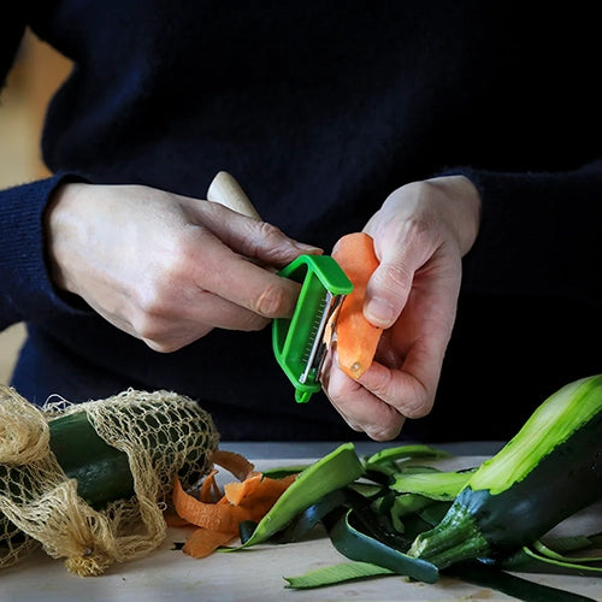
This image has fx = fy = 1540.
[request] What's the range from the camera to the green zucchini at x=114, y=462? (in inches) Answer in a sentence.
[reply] The camera is 34.9 inches from the green zucchini at x=114, y=462.
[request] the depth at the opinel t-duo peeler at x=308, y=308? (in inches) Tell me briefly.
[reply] 33.7 inches.
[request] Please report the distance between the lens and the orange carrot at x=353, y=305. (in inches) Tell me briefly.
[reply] Approximately 34.1 inches.
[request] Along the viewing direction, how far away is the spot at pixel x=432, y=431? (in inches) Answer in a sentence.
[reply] That's 44.7 inches.
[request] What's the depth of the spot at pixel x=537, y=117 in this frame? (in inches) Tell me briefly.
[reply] Roughly 44.1 inches.
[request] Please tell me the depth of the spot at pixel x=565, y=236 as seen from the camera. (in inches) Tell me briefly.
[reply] Roughly 40.8 inches.
